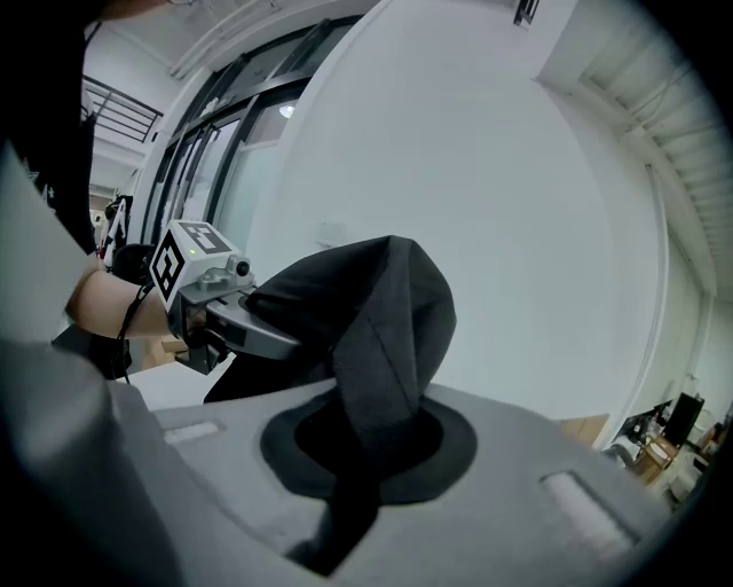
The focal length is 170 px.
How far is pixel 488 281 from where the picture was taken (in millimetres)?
463

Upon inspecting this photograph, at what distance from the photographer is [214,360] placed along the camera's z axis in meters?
0.14

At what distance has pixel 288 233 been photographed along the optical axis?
23.70 inches

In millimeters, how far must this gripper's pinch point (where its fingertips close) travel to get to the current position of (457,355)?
499

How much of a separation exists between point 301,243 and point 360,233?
0.22m

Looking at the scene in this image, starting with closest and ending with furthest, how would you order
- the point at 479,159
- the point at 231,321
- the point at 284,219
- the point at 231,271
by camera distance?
the point at 231,321 < the point at 231,271 < the point at 479,159 < the point at 284,219

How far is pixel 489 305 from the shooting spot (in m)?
0.46

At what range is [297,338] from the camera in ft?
0.48

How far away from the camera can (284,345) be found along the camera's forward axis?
0.14 m

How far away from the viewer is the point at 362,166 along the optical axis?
1.738ft

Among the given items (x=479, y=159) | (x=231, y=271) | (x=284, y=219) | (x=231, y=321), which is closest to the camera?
(x=231, y=321)

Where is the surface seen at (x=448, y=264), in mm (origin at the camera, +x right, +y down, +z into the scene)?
(241, -79, 488)

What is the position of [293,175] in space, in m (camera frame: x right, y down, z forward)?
(-0.294, -0.456, 0.585)

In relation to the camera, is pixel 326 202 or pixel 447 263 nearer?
pixel 447 263

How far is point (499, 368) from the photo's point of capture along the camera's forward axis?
0.46m

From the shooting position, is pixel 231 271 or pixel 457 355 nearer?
pixel 231 271

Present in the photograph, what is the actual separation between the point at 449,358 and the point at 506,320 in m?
0.22

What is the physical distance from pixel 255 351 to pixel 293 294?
6.5 centimetres

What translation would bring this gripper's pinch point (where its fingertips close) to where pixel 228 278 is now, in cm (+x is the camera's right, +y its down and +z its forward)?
(-15.1, -6.7, 5.9)

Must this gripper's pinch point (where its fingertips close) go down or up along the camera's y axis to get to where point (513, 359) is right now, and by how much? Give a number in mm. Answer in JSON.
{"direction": "down", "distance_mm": 173}

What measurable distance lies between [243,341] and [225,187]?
5.474 feet

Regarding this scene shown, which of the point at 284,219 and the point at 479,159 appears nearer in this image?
the point at 479,159

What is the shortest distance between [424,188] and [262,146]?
4.496ft

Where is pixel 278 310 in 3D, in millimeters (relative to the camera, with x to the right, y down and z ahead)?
(-83, 18, 151)

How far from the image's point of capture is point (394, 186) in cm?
51.2

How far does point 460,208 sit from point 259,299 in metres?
0.57

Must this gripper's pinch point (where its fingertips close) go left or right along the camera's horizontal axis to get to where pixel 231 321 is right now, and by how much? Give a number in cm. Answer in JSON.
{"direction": "left", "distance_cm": 11.7}
